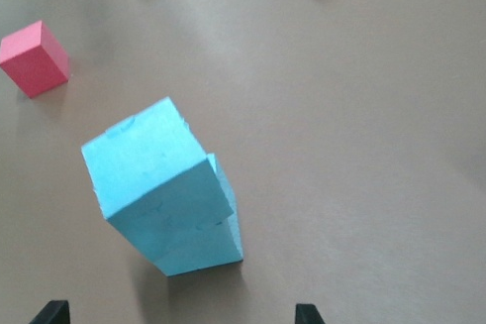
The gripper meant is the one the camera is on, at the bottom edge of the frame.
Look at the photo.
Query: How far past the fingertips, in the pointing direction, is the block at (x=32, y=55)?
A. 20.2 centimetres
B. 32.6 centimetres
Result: B. 32.6 centimetres
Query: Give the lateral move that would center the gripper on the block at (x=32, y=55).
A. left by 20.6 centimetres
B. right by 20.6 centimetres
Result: A. left by 20.6 centimetres
